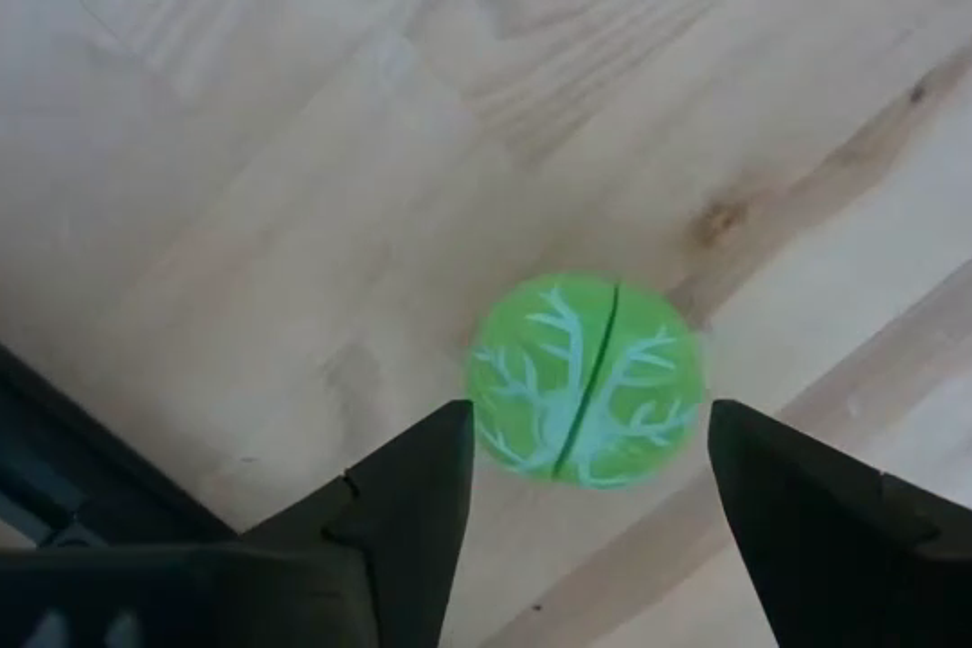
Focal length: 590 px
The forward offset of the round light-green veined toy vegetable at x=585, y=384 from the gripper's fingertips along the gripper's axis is 0.6 inches.
